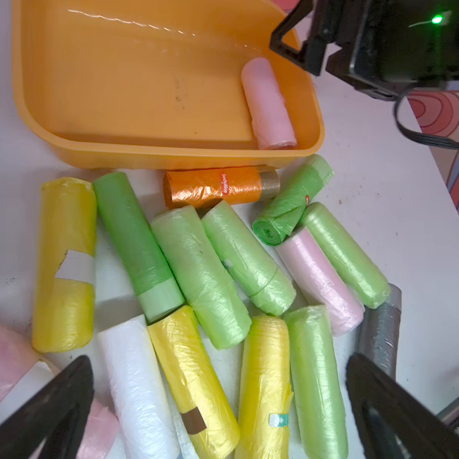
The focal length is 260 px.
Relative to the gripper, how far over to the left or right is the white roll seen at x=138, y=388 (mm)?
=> 69 millimeters to the left
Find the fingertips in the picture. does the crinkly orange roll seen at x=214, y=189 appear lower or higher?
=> higher
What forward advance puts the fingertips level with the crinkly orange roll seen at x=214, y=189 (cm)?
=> 22.5 centimeters
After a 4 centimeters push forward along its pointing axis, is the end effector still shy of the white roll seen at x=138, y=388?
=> yes
